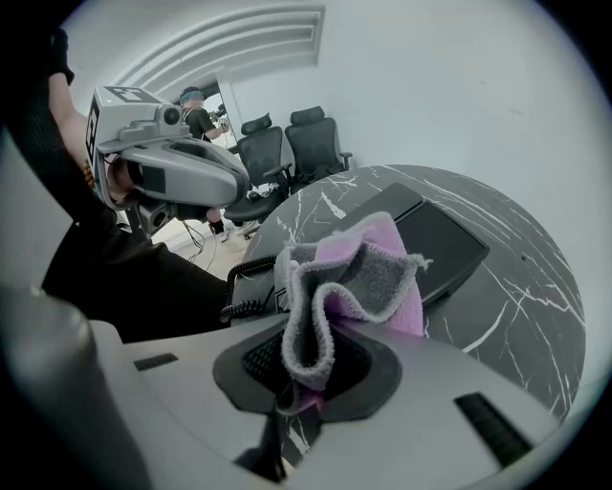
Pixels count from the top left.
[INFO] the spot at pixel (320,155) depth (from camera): 130 cm.
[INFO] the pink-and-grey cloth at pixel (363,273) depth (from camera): 9 cm.
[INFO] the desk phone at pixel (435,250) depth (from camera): 8 cm.
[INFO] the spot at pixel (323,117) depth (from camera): 117 cm.
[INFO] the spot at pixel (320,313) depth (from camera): 8 cm.
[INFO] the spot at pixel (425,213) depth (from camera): 10 cm.
